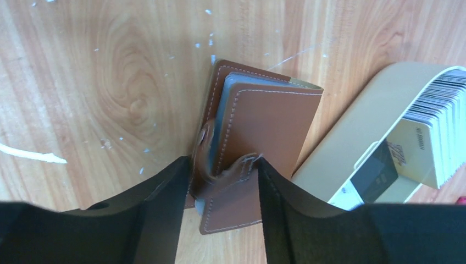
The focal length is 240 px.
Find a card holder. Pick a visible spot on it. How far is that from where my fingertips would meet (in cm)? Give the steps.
Where the fingertips would meet: at (221, 161), depth: about 14.9 cm
Card holder: at (269, 113), depth: about 13.2 cm
Forward = object depth - fingertip depth = 13.2 - 14.9 = -1.7 cm
Right of the fingertips: about 2.8 cm
Down from the fingertips: about -2.9 cm
Total distance = sqrt(forward^2 + right^2 + down^2) = sqrt((-1.7)^2 + 2.8^2 + (-2.9)^2) = 4.4 cm
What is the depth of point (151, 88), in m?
0.129
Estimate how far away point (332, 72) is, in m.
0.177
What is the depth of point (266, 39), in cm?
14.5
